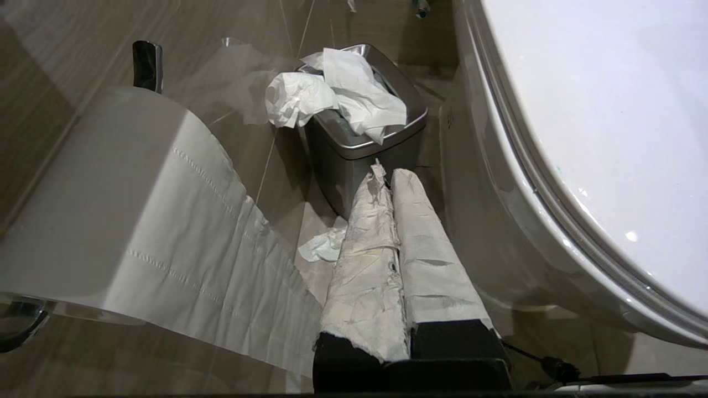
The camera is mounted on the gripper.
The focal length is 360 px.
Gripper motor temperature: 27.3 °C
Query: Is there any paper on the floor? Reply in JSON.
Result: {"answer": "yes"}
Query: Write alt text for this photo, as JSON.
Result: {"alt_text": "Wrist-camera view of two wrapped gripper fingers in a bathroom, with a hanging toilet roll on the left, an overfilled metal bin ahead and a white toilet on the right."}
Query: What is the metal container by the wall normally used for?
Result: Holding rubbish
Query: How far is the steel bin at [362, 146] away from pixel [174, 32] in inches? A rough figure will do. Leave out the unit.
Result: 12
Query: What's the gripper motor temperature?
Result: 27.3 °C
